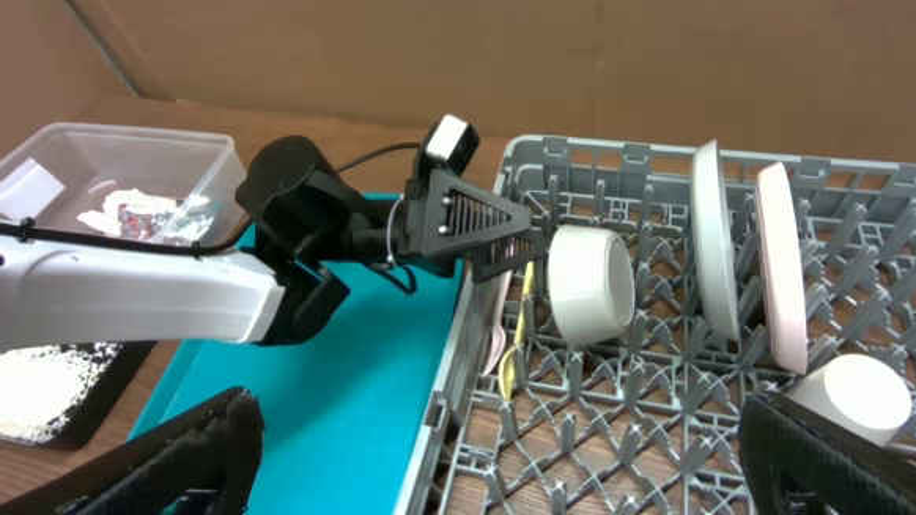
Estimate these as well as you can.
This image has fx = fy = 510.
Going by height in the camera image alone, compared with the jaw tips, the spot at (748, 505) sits lower.
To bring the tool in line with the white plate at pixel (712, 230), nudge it right.
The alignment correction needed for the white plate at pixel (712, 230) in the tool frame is 16.2 cm to the right and 9.2 cm down.
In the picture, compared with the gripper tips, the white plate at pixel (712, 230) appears higher.
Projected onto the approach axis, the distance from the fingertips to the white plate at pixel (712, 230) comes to 28.5 cm.
